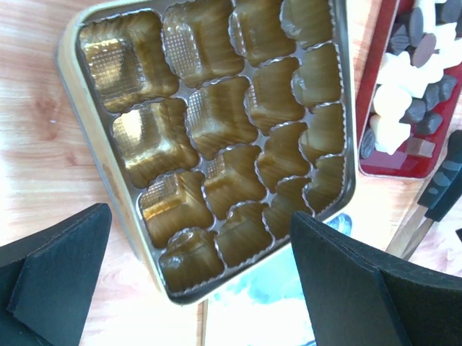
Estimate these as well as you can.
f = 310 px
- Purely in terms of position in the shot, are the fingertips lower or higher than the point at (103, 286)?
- In the shot, the fingertips appear higher than the point at (103, 286).
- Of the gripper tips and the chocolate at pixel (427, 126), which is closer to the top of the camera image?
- The chocolate at pixel (427, 126) is nearer the top of the camera image than the gripper tips.
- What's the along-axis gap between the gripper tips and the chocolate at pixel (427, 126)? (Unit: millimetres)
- Close to 201 millimetres.
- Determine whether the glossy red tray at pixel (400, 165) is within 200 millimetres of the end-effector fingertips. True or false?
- False
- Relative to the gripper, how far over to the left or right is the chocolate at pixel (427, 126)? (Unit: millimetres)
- About 264 millimetres right.
